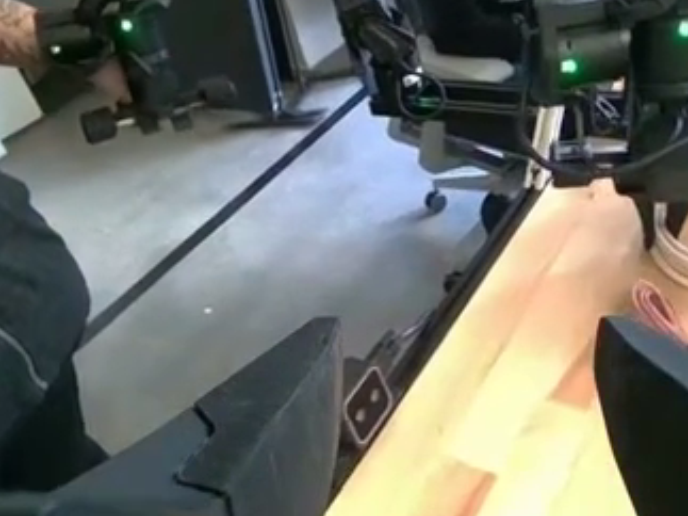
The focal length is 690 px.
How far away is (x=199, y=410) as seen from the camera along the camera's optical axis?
0.077 m

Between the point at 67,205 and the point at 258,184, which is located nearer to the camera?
the point at 258,184

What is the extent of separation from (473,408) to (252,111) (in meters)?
2.764

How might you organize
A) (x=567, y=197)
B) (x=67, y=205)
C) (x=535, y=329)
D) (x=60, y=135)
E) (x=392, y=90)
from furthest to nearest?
(x=60, y=135) → (x=67, y=205) → (x=392, y=90) → (x=567, y=197) → (x=535, y=329)

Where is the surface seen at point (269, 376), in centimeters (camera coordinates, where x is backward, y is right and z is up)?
(-8.5, -0.9, -1.4)

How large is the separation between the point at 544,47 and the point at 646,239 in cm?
21.0

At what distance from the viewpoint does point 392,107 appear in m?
0.893

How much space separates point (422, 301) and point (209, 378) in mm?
608

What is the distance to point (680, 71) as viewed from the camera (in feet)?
1.541

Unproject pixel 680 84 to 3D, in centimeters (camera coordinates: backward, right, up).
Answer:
(-47.5, 24.5, 12.6)

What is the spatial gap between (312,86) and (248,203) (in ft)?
3.057

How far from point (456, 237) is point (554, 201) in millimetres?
1430

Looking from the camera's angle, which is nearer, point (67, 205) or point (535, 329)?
point (535, 329)

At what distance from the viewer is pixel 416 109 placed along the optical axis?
2.864 feet

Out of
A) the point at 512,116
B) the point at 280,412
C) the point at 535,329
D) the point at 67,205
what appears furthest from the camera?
the point at 67,205

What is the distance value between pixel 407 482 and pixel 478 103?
1.676 ft

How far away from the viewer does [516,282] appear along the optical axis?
597mm

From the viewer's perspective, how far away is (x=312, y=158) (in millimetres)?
2714

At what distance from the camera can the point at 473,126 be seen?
33.45 inches

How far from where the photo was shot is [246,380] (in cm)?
8.4

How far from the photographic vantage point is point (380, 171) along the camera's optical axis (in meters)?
2.499

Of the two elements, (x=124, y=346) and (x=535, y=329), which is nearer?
(x=535, y=329)

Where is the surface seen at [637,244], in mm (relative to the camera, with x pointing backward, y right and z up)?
(-593, 262, 12)
